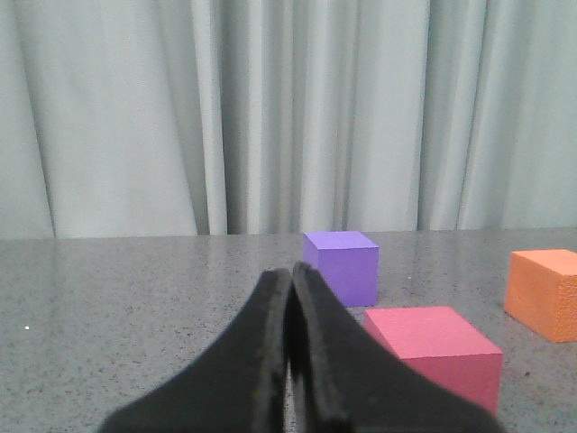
What is the true 3D distance from pixel (41, 290) to the purple cube seen at (343, 266)?
(A) 11.1 centimetres
(B) 30.9 centimetres
(C) 18.5 centimetres
(B) 30.9 centimetres
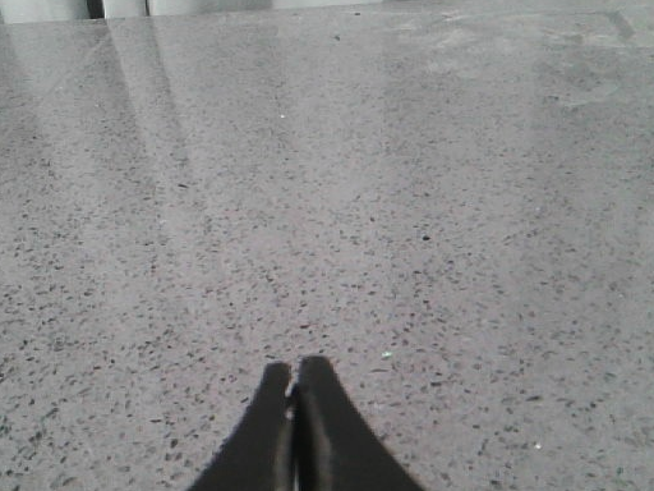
What is the true 3D distance from pixel (304, 418) to pixel (51, 187)?
(A) 27.2 centimetres
(B) 43.5 centimetres
(C) 17.0 centimetres
(A) 27.2 centimetres
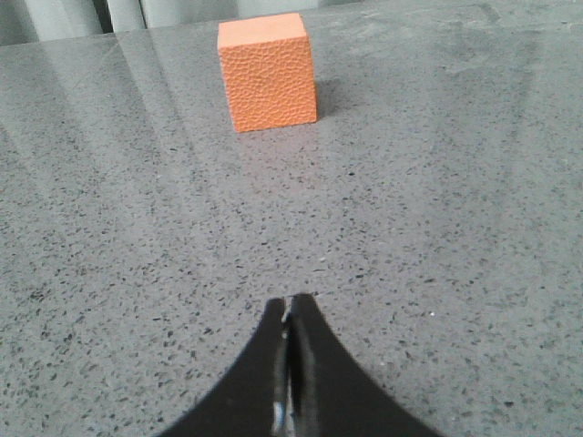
What is the true 3D distance from pixel (107, 276) to the orange cube seen at (266, 69)?
(A) 9.9 centimetres
(B) 16.3 centimetres
(B) 16.3 centimetres
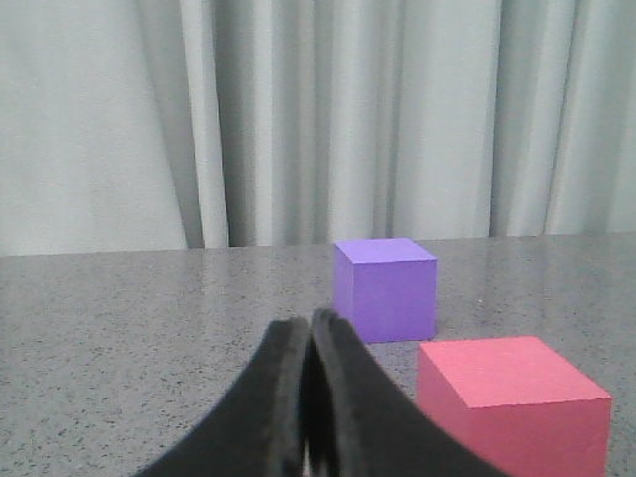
What is the true 3D distance from pixel (206, 77) to the pink-red cube seen at (516, 414)?
(A) 22.2 centimetres
(B) 234.1 centimetres
(C) 48.7 centimetres
(D) 106.8 centimetres
(C) 48.7 centimetres
